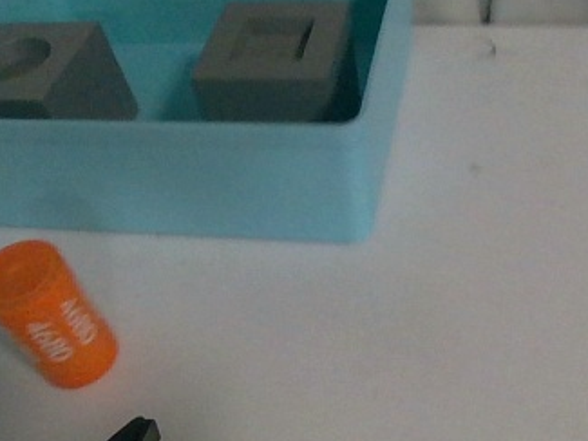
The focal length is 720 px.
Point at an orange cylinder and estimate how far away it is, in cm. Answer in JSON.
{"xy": [26, 288], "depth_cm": 35.2}
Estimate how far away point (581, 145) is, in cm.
49.8
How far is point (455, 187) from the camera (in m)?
0.484
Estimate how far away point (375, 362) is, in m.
0.405
